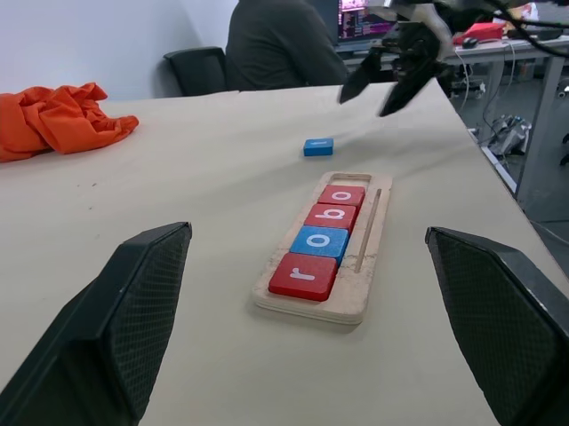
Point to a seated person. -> (280, 44)
